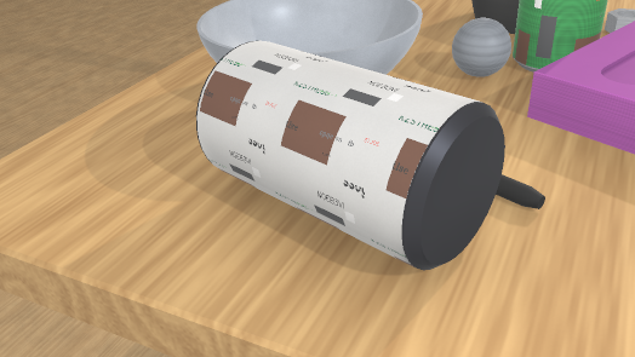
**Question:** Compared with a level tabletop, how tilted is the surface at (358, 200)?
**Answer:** ~83 deg.

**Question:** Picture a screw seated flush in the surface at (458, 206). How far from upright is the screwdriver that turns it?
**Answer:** ~90 deg.

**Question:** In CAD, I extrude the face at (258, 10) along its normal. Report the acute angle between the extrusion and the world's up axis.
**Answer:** ~68 deg.

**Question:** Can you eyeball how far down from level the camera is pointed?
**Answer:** ~32 deg.

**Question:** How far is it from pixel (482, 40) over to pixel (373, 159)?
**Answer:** ~0.196 m.

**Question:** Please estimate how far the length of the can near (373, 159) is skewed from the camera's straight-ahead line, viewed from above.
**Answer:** ~45 deg.

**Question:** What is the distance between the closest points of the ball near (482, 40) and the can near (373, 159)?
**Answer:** ~0.120 m.

